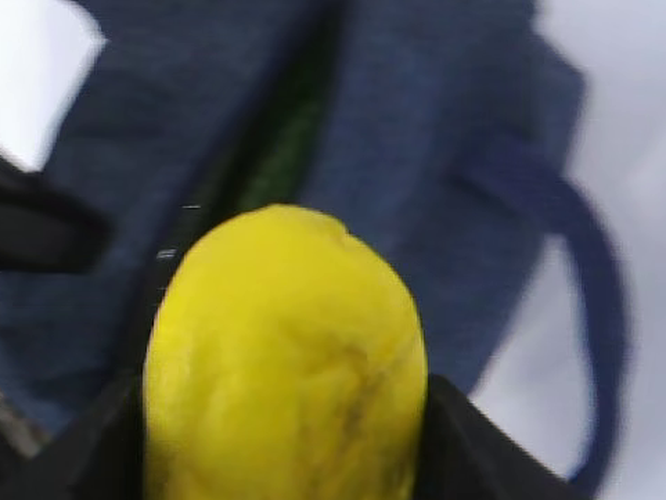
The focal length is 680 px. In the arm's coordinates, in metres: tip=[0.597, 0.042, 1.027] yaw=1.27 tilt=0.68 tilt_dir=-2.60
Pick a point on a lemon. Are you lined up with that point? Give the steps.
Lemon: at (281, 448)
Where the gripper would land if lowered straight down: (274, 424)
Offset right in the image ≈ 0.012 m
Offset up in the image ≈ 0.002 m
Image right, in the arm's axes = (cos(yaw), sin(yaw)) = (cos(1.27), sin(1.27)) = (0.296, 0.955)
Image up, in the arm's axes = (-sin(yaw), cos(yaw)) = (-0.955, 0.296)
Move = offset right × image right + offset up × image up = 0.012 × (0.296, 0.955) + 0.002 × (-0.955, 0.296) = (0.002, 0.012) m
New position = tip + move = (0.597, 0.042) + (0.002, 0.012) = (0.599, 0.054) m
Length of the move = √(0.002² + 0.012²) = 0.012 m
Lined up (within 0.02 m)? 0.012 < 0.02, so yes
